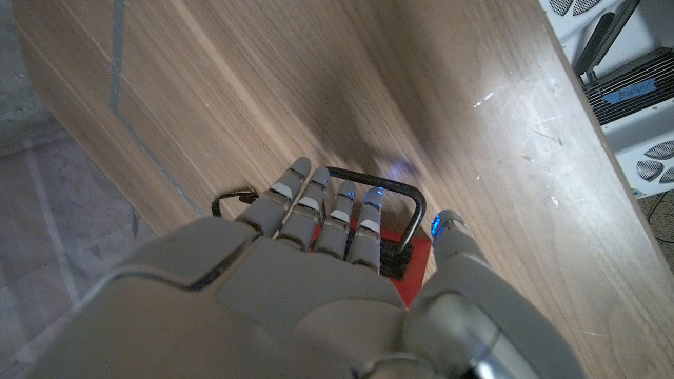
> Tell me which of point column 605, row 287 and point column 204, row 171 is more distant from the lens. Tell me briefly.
Point column 204, row 171 is further away.
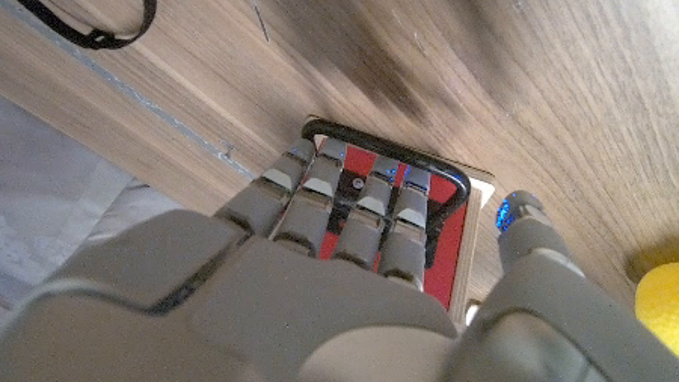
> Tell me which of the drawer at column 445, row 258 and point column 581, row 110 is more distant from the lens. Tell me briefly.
The drawer at column 445, row 258 is further away.
